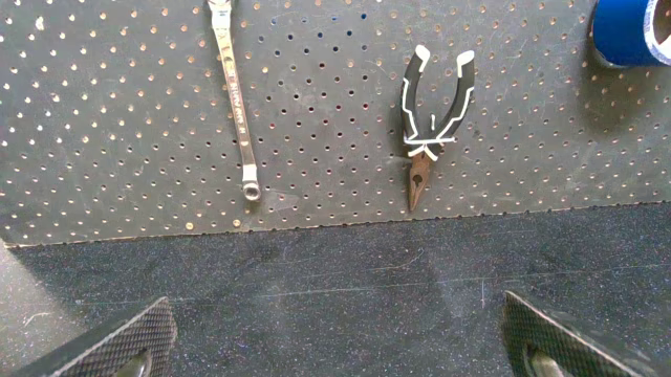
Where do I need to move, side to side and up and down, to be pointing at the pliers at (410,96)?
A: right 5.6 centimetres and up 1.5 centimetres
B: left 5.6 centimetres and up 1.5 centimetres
A
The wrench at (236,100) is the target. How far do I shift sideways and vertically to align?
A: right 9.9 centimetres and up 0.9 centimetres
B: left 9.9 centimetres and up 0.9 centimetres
B
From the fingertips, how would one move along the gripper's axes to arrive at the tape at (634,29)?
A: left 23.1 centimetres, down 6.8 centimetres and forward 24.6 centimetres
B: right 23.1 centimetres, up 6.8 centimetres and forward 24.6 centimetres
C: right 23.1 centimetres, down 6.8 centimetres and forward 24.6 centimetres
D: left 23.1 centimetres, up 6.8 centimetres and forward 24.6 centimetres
B
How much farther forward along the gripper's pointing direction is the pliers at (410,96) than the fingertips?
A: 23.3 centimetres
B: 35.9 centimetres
A
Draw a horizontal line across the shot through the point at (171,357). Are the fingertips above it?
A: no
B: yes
B
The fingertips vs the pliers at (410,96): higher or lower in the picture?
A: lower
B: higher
A
